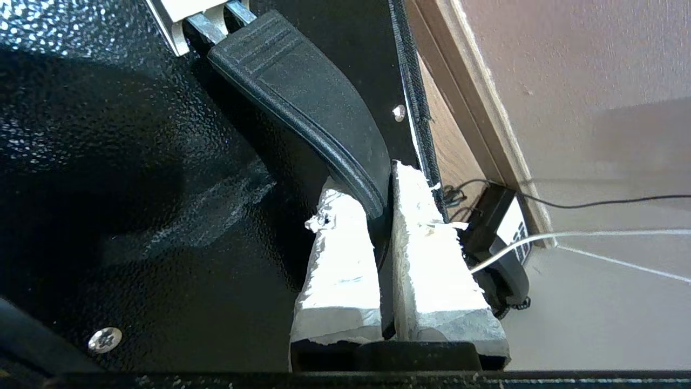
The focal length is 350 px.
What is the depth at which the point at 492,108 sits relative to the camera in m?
0.417

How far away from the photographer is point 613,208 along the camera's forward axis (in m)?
0.424

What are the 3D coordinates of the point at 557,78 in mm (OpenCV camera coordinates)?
(209, -116, 344)

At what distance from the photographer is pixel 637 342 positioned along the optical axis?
54.3 centimetres

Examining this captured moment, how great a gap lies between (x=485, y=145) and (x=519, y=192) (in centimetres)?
9.9

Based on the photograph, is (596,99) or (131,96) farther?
(596,99)

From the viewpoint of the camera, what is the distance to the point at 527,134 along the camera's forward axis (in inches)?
16.57

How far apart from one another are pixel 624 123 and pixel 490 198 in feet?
0.667

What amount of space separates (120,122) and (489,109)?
40.1 cm

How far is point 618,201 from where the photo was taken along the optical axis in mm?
410

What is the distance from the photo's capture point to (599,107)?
0.339m

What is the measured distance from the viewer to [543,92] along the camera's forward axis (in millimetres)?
364

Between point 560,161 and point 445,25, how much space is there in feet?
0.708

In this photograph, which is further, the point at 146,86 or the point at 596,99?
the point at 596,99

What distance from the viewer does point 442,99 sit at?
0.442 meters

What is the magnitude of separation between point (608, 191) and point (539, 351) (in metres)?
0.379

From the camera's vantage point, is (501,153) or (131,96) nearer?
(131,96)

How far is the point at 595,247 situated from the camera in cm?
49.6

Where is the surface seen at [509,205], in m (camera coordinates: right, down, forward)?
(0.234, 0.016, 0.500)

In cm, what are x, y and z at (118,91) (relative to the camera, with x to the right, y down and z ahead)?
(-7.2, -3.2, 10.8)

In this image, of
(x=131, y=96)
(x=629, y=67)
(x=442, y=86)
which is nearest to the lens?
(x=131, y=96)

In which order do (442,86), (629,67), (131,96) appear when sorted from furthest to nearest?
(442,86)
(629,67)
(131,96)

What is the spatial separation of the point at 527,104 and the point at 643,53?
11.4 cm
